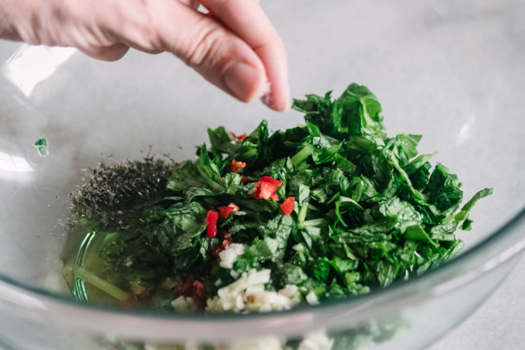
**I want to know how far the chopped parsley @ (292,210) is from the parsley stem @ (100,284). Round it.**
Looks like 9 centimetres.

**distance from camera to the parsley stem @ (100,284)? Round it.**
Roughly 31 centimetres from the viewpoint.

